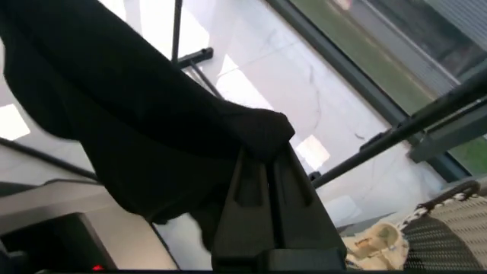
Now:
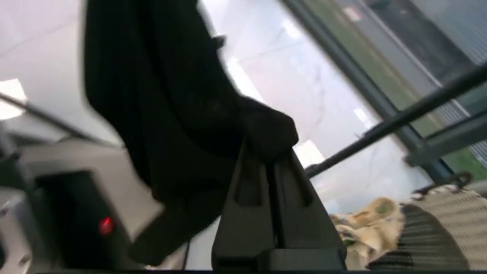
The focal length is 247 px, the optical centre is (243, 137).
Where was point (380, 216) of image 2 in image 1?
[382, 241]
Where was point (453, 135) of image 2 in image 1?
[456, 128]
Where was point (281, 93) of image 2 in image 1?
[276, 100]
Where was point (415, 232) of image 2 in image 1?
[425, 238]
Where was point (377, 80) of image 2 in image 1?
[373, 76]
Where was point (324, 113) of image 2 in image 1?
[322, 115]
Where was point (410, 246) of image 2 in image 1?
[421, 251]
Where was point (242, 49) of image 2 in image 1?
[232, 57]
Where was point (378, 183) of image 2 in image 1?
[383, 183]
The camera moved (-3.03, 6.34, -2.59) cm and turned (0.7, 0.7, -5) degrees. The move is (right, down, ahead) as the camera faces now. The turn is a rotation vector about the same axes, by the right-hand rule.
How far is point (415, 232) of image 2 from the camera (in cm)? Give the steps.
Match in image 1: (425, 238)
Lens distortion: small
Corrected for the turn = (425, 238) rotated by (-0.7, -0.7, 5) degrees = (412, 256)
Shift in y = 256 - 232 = 24 px
Pixels from centre = 256 - 137 = 119 px
Depth = (focal length × move down - pixels from centre × move ahead) / shift = (247 × 6.34 - 119 × (-2.59)) / 24 = (1565.98 - (-308.21)) / 24 = 1874.19 / 24 = 78.1 cm
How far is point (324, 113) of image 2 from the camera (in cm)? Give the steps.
Match in image 1: (322, 115)
Lens distortion: small
Corrected for the turn = (322, 115) rotated by (-0.7, -0.7, 5) degrees = (320, 125)
Shift in y = 125 - 113 = 12 px
Pixels from centre = 125 - 137 = -12 px
Depth = (focal length × move down - pixels from centre × move ahead) / shift = (247 × 6.34 - (-12) × (-2.59)) / 12 = (1565.98 - 31.08) / 12 = 1534.9 / 12 = 127.9 cm
